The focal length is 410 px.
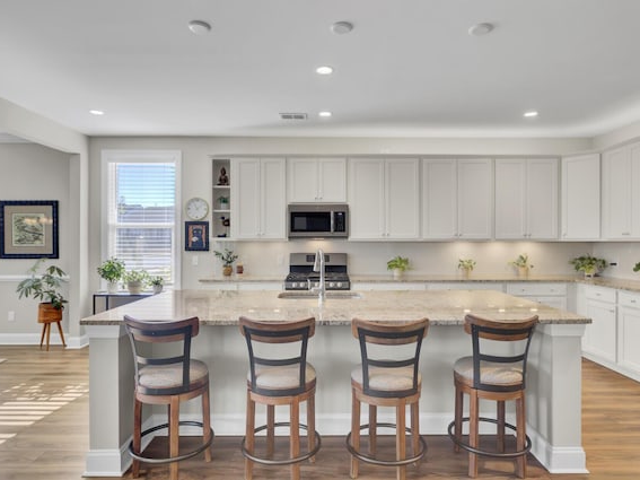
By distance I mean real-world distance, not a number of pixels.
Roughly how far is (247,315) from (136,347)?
0.67 metres

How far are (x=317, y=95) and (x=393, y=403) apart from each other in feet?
9.48

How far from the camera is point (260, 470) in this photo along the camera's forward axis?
8.35 feet

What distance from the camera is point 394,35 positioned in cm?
276

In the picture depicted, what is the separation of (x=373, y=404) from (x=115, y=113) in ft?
13.6

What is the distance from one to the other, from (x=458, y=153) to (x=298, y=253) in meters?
2.58

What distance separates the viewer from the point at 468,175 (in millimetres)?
5350

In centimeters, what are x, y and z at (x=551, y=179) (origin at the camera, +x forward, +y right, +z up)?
(531, 303, 80)

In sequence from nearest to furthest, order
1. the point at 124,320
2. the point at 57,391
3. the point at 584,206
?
1. the point at 124,320
2. the point at 57,391
3. the point at 584,206

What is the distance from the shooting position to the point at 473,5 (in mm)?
2388

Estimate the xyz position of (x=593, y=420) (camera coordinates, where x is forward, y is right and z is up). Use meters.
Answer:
(3.18, 2.15, -1.42)

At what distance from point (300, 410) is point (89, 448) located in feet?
4.47

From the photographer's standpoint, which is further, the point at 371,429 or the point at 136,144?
the point at 136,144

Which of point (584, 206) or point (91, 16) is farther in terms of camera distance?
point (584, 206)

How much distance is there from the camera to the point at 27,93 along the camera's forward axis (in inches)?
159

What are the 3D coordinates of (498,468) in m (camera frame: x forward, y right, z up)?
(2.52, 1.11, -1.41)

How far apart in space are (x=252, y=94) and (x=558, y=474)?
380cm

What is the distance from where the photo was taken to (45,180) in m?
5.77

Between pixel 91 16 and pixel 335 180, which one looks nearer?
pixel 91 16

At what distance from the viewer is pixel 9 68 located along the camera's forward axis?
135 inches

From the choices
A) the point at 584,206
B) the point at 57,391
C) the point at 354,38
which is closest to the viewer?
the point at 354,38

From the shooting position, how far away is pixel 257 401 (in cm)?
231

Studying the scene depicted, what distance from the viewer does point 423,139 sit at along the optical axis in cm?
562
